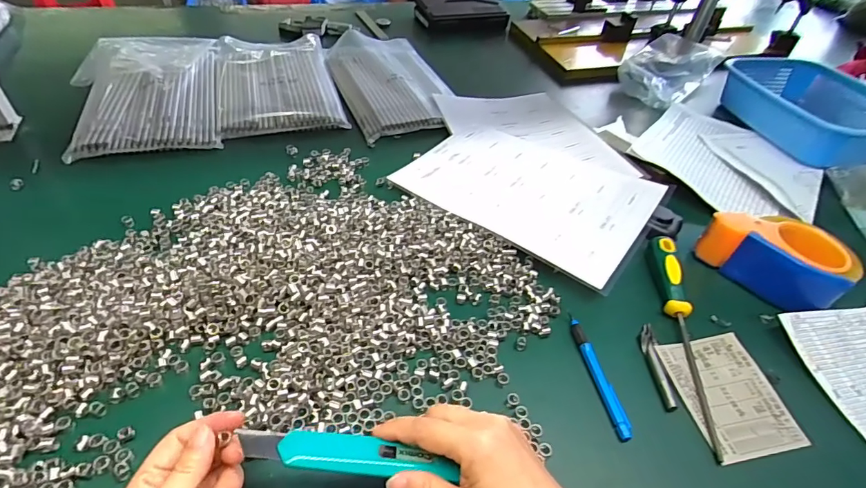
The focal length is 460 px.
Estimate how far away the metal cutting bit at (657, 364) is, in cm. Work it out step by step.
Edges: (642, 325), (671, 411)
Actual size parallel to the image plane ~ 8.5 cm
Size in the image = sqrt((671 - 642)**2 + (411 - 325)**2) = 91 px
Distance = focal length * actual size / size in the image = 460 * 8.5 / 91 = 43.0 cm
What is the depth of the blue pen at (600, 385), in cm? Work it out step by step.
Edges: (573, 318), (628, 440)
Actual size parallel to the image plane ~ 12.1 cm
Size in the image = sqrt((628 - 573)**2 + (440 - 318)**2) = 134 px
Distance = focal length * actual size / size in the image = 460 * 12.1 / 134 = 41.5 cm
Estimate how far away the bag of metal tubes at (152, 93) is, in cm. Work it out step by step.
Edges: (67, 146), (222, 146)
Actual size parallel to the image plane ~ 23.7 cm
Size in the image = 222 - 67 = 155 px
Distance = focal length * actual size / size in the image = 460 * 23.7 / 155 = 70.3 cm
